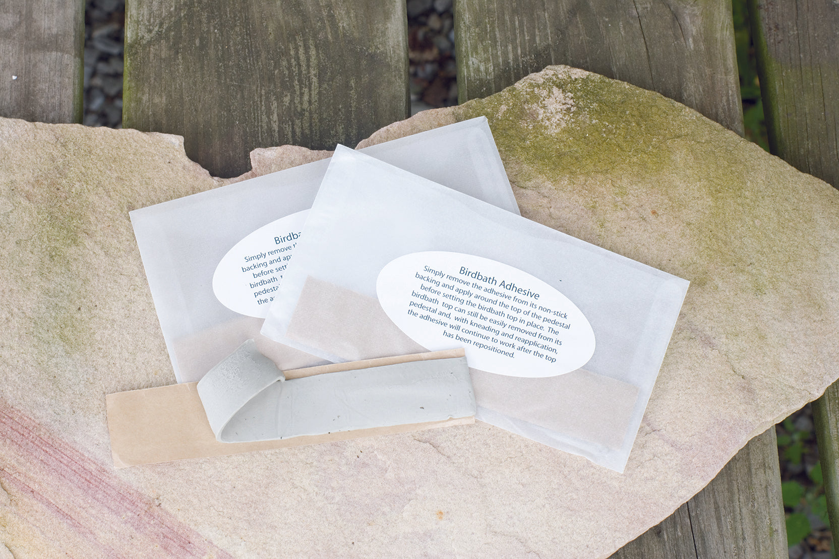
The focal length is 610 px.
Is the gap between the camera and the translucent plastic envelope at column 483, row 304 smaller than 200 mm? No
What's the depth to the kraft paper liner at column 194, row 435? About 26.0 cm
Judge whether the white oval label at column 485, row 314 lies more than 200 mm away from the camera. Yes
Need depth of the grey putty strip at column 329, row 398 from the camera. About 25.6 cm
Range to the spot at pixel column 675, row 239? About 26.6 cm
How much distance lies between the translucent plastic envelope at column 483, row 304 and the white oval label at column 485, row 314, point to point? About 0.4 cm
